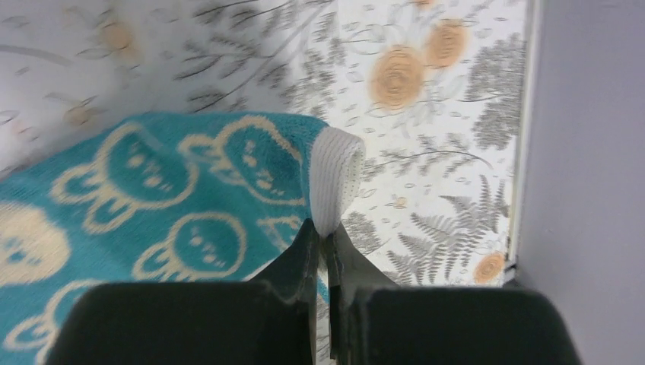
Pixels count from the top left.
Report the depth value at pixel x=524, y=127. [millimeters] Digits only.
283
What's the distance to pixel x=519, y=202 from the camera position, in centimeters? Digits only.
33.9
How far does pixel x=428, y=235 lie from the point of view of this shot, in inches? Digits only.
11.4
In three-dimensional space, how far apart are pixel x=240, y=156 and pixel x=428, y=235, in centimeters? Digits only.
18.7
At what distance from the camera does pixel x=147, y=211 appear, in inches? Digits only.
7.2
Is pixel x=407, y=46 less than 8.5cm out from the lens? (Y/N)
N
